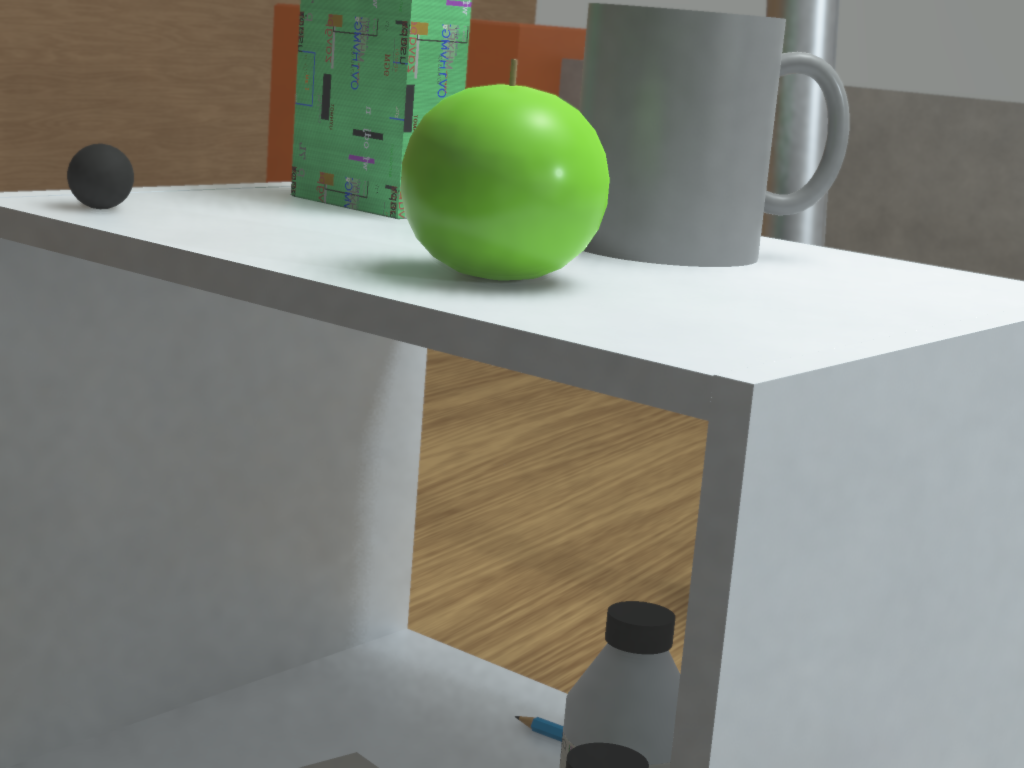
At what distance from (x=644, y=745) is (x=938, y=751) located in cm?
12.2

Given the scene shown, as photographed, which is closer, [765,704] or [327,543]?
[765,704]

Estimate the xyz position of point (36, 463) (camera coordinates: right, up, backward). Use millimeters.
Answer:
(-235, -39, -795)

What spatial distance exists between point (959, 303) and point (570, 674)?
44.6cm

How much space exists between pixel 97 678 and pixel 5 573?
0.300 ft

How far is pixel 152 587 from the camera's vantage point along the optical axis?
2.856ft

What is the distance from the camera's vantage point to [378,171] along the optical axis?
795mm

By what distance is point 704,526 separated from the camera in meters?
0.50

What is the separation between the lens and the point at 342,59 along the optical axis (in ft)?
2.64

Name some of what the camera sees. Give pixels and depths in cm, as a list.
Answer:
- ball [100, 176]: 72.3 cm
- bottle [628, 686]: 69.3 cm

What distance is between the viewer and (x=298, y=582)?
3.144 ft

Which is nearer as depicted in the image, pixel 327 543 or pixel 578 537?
pixel 327 543

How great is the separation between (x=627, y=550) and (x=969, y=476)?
666 mm

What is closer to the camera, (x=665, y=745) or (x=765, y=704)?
(x=765, y=704)

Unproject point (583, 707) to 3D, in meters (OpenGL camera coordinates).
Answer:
(0.031, -0.141, -0.700)

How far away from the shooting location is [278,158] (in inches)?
100.02

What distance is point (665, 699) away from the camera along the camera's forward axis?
69.5cm

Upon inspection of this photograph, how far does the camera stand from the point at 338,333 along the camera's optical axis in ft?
3.09
